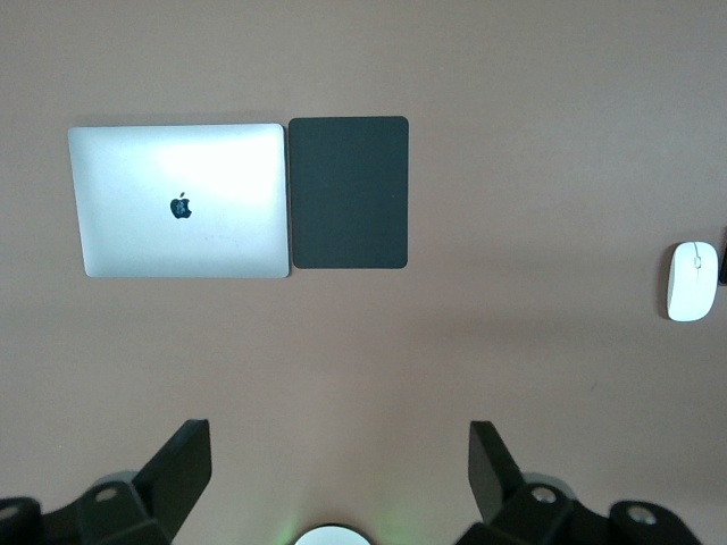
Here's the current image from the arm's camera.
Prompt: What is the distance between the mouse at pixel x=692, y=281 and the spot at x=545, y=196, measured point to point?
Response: 0.230 m

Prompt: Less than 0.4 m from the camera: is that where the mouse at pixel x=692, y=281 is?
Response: no

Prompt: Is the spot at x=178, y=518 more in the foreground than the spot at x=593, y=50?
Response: yes

